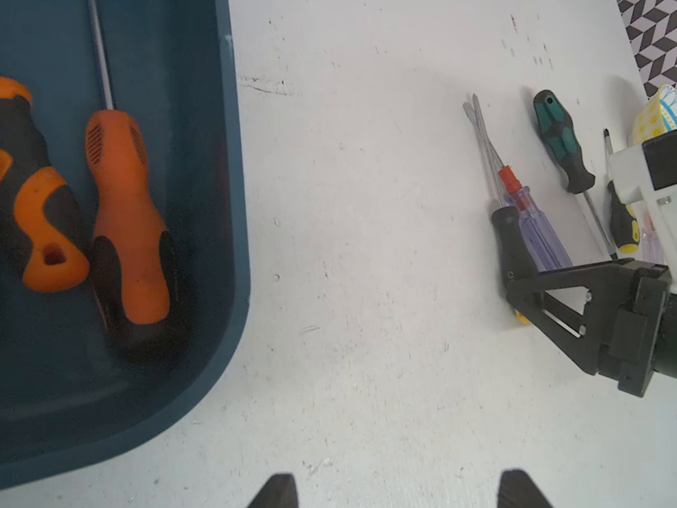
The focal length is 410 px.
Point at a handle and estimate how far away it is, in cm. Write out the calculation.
Position in the image: (557, 128)
Edge pixels: (541, 91), (581, 192)
Size in the image = sqrt((581 - 541)^2 + (192 - 91)^2) = 109 px
True size ≈ 10.4 cm
Depth = focal length * true size / size in the image = 410 * 10.4 / 109 = 39.1 cm
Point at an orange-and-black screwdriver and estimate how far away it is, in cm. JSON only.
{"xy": [134, 262], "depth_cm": 16.0}
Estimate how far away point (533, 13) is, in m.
0.501
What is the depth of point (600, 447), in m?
0.355
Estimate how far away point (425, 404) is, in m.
0.263
